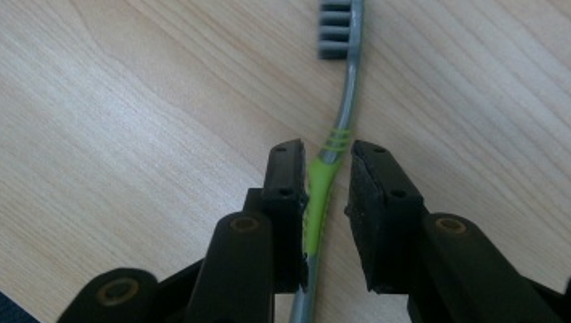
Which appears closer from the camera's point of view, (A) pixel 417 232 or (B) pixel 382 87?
(A) pixel 417 232

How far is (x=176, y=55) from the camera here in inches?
5.66

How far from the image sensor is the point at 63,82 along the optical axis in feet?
0.48

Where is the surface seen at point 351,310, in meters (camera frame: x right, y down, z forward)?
(0.028, 0.064, 0.150)

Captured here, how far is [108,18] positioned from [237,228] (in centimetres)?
12.0

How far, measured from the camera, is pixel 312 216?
0.14m

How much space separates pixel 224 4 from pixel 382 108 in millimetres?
77

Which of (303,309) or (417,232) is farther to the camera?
(303,309)

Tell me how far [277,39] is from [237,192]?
6.5 centimetres

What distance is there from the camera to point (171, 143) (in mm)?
147

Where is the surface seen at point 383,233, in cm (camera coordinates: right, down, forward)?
(2.2, 1.6, 7.6)

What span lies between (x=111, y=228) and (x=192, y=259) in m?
0.04

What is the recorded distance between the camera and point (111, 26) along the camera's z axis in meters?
0.14

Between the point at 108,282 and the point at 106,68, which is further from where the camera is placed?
the point at 106,68

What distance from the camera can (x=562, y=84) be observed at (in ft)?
0.45

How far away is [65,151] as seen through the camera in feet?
0.49

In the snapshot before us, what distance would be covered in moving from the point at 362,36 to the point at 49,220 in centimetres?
15.2

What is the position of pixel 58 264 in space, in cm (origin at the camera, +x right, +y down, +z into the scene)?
(-9.9, 4.5, 15.5)

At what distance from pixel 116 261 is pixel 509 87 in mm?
179

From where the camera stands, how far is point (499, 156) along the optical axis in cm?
14.0

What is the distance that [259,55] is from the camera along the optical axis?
0.14 meters
